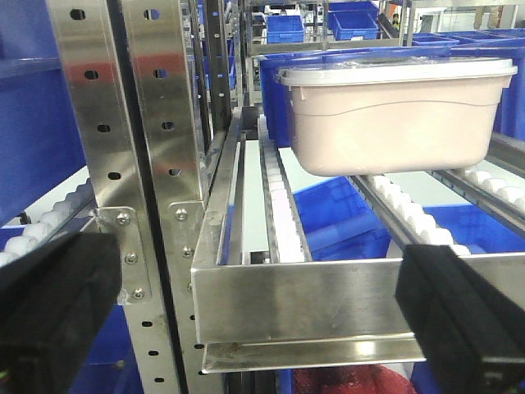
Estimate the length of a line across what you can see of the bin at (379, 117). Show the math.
True span ~ 27.8 cm
Edge pixels: (291, 121), (495, 112)
Span in pixels = sqrt((495 - 291)**2 + (121 - 112)**2) = 204 px
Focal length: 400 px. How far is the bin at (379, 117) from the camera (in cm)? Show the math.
Distance = focal length * true span / span in pixels = 400 * 27.8 / 204 = 54.5 cm
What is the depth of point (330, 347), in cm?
34.4
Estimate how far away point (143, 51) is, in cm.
35.1
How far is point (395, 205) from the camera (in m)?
0.48
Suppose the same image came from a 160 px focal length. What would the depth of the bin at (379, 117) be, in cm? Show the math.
Distance = focal length * true span / span in pixels = 160 * 27.8 / 204 = 21.8 cm
